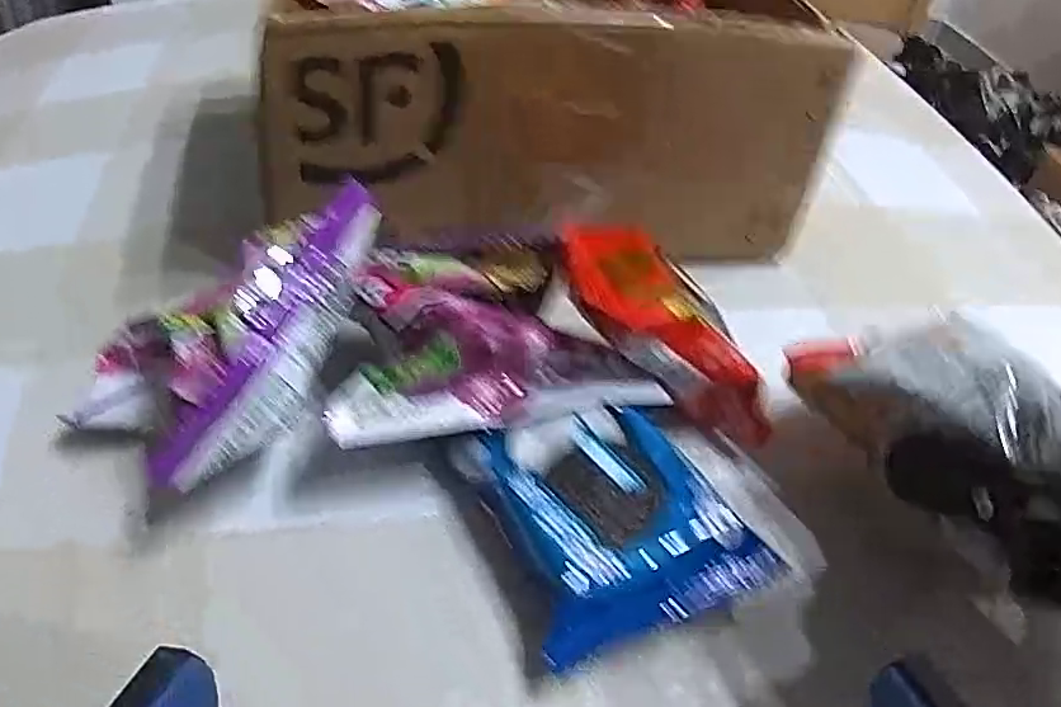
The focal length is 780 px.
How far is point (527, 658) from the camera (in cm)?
20.5
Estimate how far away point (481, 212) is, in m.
0.286
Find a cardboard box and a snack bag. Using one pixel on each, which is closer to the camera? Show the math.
Cardboard box: pixel (545, 107), depth ≈ 25.6 cm
Snack bag: pixel (636, 296), depth ≈ 23.1 cm
Comparison: 23.1 < 25.6
Closer to the camera: snack bag
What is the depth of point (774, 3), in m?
0.296
